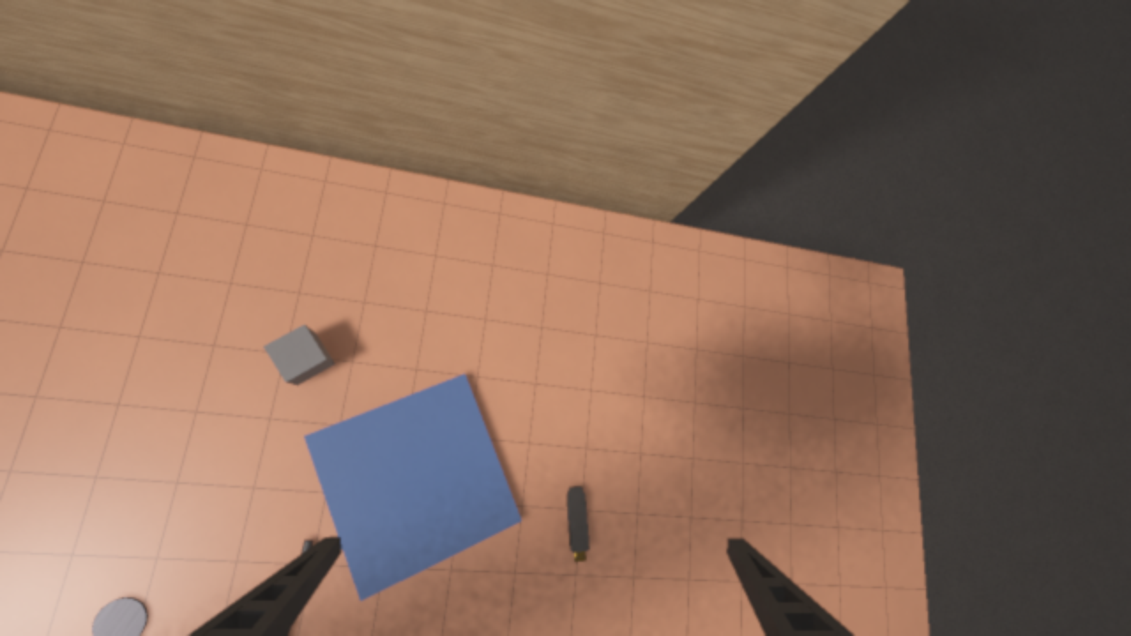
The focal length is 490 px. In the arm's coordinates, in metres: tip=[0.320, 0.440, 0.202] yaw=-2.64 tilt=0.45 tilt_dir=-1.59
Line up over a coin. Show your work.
Coin: at (121, 619)
Where the gripper would land: (483, 475)
Offset right in the picture ≈ -0.198 m
Offset up in the picture ≈ -0.074 m
Picture right, in the arm's axes = (cos(yaw), sin(yaw)) = (cos(-2.64), sin(-2.64)) = (-0.877, -0.481)
Picture up, in the arm's axes = (-sin(yaw), cos(yaw)) = (0.481, -0.877)
Move = offset right * picture right + offset up * picture up = -0.198 * (-0.877, -0.481) + (-0.074) * (0.481, -0.877) = (0.138, 0.160) m
Goal = tip + move = (0.320, 0.440) + (0.138, 0.160) = (0.458, 0.600) m
Distance to move = sqrt(0.138^2 + 0.160^2) = 0.211 m
Lined up before the move (within 0.02 m)? 0.211 >= 0.02, so no
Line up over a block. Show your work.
Block: at (299, 355)
Where the gripper would land: (483, 475)
Offset right in the picture ≈ -0.116 m
Offset up in the picture ≈ 0.074 m
Picture right, in the arm's axes = (cos(yaw), sin(yaw)) = (cos(-2.64), sin(-2.64)) = (-0.877, -0.481)
Picture up, in the arm's axes = (-sin(yaw), cos(yaw)) = (0.481, -0.877)
Move = offset right * picture right + offset up * picture up = -0.116 * (-0.877, -0.481) + 0.074 * (0.481, -0.877) = (0.137, -0.009) m
Goal = tip + move = (0.320, 0.440) + (0.137, -0.009) = (0.457, 0.431) m
Distance to move = sqrt(0.137^2 + (-0.009)^2) = 0.137 m
Lined up before the move (within 0.02 m)? 0.137 >= 0.02, so no
